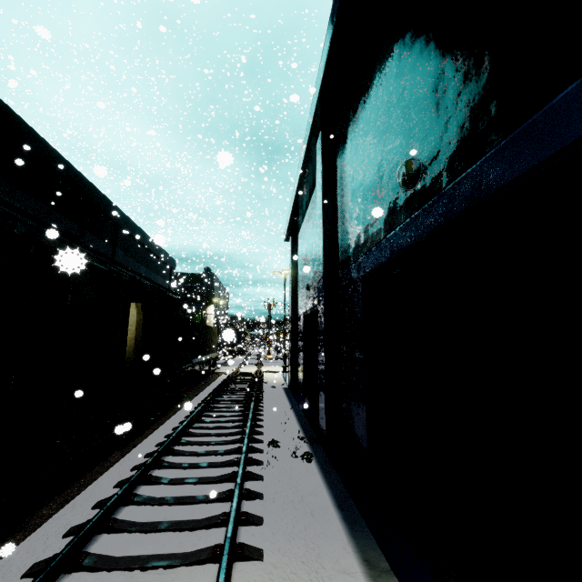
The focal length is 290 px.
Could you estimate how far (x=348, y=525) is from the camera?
4.93m

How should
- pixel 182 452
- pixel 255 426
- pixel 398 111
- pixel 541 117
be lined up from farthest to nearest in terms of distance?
pixel 255 426
pixel 182 452
pixel 398 111
pixel 541 117

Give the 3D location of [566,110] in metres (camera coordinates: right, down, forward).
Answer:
(2.15, -1.41, 2.28)

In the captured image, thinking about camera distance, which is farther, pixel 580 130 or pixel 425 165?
pixel 425 165

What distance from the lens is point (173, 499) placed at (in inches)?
212

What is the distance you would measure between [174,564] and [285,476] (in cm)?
313

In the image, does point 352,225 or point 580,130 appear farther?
point 352,225

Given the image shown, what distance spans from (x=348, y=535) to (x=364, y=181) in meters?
6.92

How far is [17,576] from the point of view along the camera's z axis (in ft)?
12.2

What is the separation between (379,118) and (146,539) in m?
8.49

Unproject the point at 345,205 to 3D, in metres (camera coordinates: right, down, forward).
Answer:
(1.57, -2.49, 8.45)

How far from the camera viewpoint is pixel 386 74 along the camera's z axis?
573cm

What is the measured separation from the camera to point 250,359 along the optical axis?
44.7 metres

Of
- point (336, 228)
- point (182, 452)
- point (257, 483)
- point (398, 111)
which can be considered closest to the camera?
point (398, 111)

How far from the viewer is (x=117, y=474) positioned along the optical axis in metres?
6.65

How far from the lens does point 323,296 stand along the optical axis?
8.80m

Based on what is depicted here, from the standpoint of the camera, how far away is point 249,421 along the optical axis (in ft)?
31.7

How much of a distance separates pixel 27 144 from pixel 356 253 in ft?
42.4

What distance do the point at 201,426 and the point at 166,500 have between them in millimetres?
4664

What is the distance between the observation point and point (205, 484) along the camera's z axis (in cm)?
607

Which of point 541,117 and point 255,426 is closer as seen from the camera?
point 541,117

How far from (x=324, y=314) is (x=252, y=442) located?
4.26m

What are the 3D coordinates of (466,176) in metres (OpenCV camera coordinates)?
(2.04, -1.33, 3.38)
